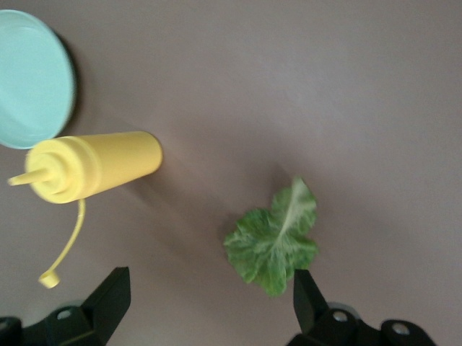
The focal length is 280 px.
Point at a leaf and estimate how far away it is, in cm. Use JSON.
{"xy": [268, 245], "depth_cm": 37.3}
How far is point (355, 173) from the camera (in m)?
0.350
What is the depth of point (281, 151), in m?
0.366
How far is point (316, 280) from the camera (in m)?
0.385
